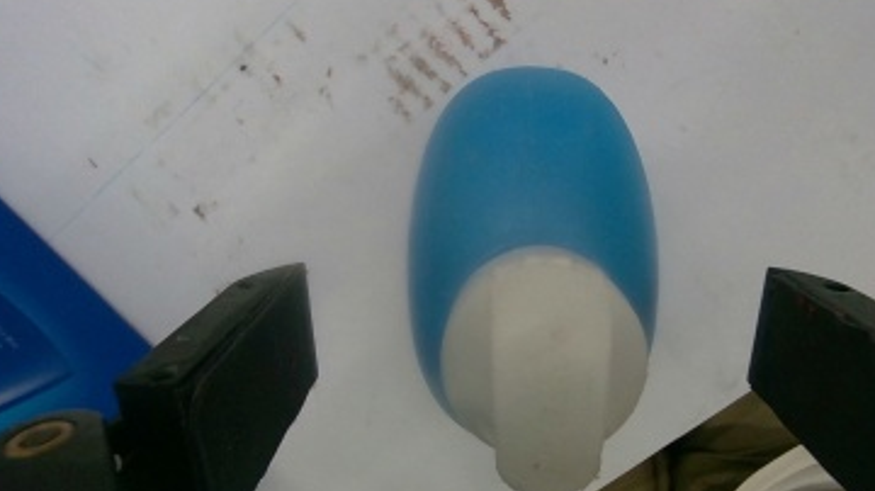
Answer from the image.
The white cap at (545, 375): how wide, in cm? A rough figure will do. About 3 cm
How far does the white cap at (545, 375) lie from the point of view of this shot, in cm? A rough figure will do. About 7 cm
